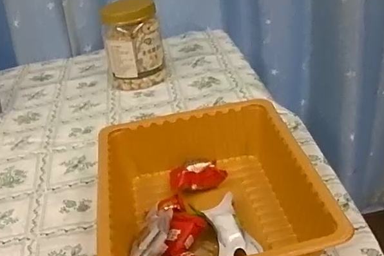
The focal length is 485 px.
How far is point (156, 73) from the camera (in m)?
0.79
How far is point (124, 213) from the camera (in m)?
0.50
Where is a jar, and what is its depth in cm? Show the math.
Pixel: (134, 44)
Edge pixels: (105, 48), (162, 38)
Span in the image = √((162 - 105)² + (48 - 38)²) = 58 px
Physical span ≈ 9.5 cm
Depth = focal length · physical span / span in the image = 485 · 9.5 / 58 = 79.4 cm
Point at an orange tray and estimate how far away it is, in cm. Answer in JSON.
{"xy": [116, 202], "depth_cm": 48.4}
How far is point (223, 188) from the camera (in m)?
0.56
